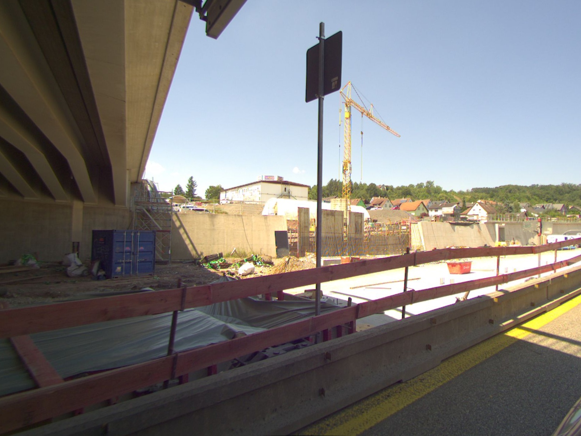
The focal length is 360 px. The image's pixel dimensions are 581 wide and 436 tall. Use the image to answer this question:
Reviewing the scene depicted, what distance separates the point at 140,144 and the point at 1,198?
10.5 m

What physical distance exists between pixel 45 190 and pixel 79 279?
8834 mm

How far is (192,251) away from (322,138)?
2778cm

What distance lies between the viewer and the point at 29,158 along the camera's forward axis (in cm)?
1799

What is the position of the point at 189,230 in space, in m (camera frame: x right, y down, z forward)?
(-8.35, 0.97, 30.46)

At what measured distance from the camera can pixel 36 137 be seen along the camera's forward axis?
1780 cm

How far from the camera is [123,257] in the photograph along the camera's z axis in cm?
2054

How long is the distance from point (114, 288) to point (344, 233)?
32823 mm

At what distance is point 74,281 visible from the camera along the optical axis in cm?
1889

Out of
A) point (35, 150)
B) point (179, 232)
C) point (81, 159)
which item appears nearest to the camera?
point (35, 150)

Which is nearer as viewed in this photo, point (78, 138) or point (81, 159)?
point (78, 138)

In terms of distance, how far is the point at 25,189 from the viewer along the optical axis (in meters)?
22.7

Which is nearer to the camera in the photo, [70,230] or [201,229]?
[70,230]

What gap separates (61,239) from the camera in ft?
83.7

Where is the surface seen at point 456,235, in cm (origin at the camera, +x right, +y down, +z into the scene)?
(2486, 246, 5283)

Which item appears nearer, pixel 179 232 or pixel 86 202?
pixel 86 202

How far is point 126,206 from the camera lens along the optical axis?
28.0 meters

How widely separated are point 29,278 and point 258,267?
41.9ft

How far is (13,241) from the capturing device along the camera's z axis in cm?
2395

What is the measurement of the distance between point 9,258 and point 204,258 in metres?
12.0

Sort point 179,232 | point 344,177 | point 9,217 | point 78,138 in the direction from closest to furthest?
point 78,138
point 9,217
point 179,232
point 344,177

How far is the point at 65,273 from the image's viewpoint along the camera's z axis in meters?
21.0

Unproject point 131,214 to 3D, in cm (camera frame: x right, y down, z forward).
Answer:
(-1247, -30, 2897)
